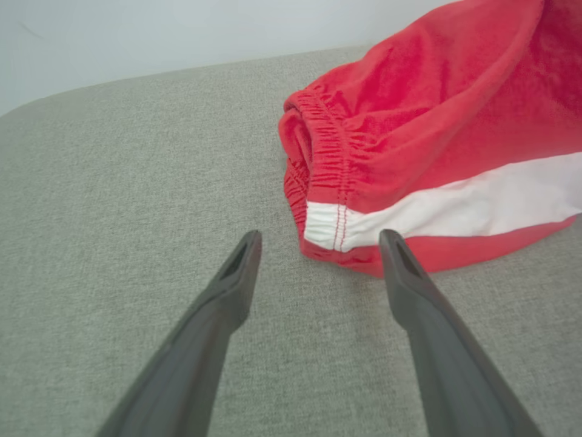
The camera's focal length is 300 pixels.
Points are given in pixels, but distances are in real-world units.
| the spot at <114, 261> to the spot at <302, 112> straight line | 13.5 centimeters |
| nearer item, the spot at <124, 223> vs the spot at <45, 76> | the spot at <124, 223> |
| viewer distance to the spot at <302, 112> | 15.4 centimeters |
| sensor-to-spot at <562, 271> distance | 13.3 centimeters |
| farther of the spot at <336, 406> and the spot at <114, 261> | the spot at <114, 261> |
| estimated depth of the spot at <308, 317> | 13.9 centimeters |
